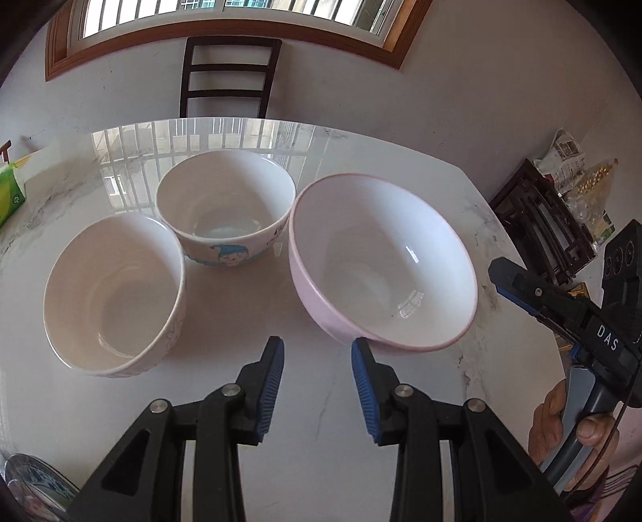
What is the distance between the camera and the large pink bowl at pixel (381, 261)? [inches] 8.6 in
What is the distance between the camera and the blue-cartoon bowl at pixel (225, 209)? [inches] 9.4 in
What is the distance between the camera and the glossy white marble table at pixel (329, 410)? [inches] 6.6 in
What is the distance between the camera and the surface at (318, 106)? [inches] 33.2 in
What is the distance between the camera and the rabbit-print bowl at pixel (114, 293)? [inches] 6.4 in
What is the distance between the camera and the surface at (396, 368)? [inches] 7.9 in
